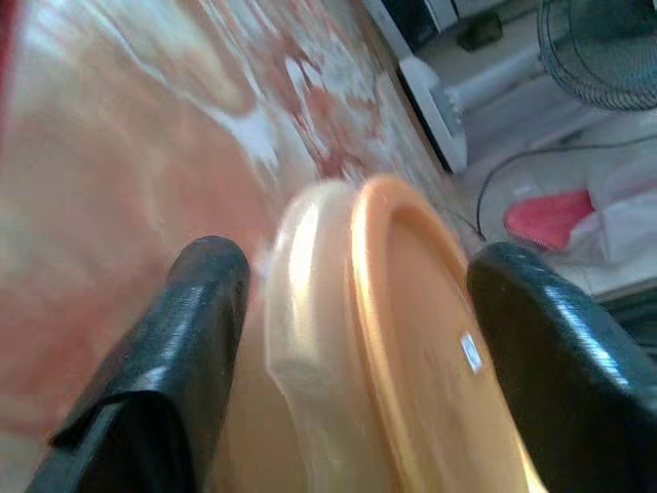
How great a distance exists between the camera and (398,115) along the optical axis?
560 mm

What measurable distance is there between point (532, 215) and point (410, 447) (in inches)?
36.13

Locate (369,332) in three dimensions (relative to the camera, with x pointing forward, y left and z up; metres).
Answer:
(0.086, -0.008, -0.018)

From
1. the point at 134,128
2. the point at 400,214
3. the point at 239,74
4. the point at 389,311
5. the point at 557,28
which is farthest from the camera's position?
the point at 557,28

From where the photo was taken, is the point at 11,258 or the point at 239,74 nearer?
the point at 11,258

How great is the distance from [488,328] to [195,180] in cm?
10.2

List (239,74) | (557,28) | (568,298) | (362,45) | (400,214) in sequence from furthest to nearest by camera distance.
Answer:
(557,28) → (362,45) → (239,74) → (400,214) → (568,298)

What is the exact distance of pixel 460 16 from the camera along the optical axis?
40.05 inches

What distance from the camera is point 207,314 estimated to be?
7.0 cm

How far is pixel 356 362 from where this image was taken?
84 millimetres

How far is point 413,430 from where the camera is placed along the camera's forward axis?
0.086m

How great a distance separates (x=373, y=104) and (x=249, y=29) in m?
0.224

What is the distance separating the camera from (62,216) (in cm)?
9.2

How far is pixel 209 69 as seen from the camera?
0.176 metres

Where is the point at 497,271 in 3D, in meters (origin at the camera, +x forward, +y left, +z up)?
(0.088, -0.035, -0.005)

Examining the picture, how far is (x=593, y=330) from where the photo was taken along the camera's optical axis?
6.2cm

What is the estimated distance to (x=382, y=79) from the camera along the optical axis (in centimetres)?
55.6

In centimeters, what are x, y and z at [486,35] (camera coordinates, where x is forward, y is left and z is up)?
(101.0, -38.2, 52.6)

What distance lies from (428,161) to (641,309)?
1.962ft

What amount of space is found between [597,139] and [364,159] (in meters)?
0.804

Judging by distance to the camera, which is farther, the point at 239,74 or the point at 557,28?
the point at 557,28

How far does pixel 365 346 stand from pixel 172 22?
0.514 feet
